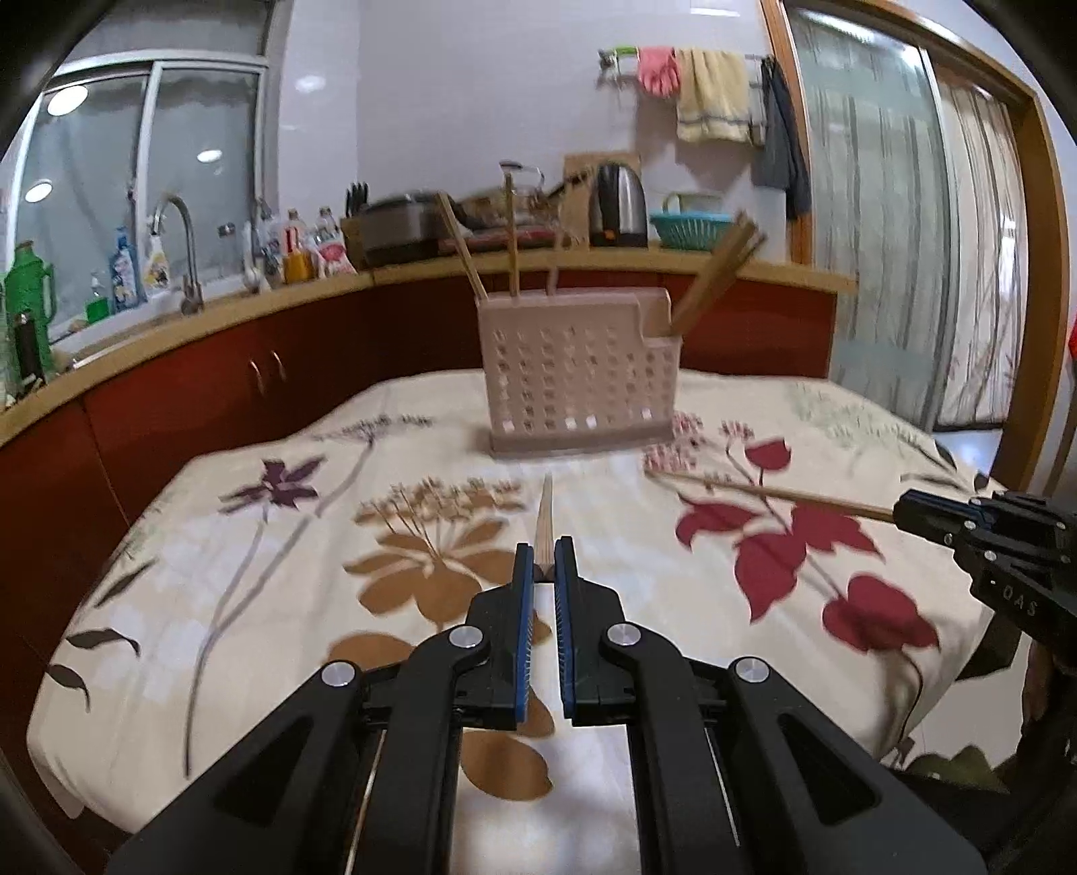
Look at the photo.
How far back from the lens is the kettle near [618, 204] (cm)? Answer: It's roughly 82.1 centimeters from the lens.
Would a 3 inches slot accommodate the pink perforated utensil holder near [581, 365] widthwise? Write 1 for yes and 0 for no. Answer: 0
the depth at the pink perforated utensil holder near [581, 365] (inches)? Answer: 13.8 inches, roughly.
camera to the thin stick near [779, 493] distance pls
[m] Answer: About 0.306 meters from the camera.
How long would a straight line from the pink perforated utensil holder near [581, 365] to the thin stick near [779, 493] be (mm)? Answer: I get 205 millimeters.
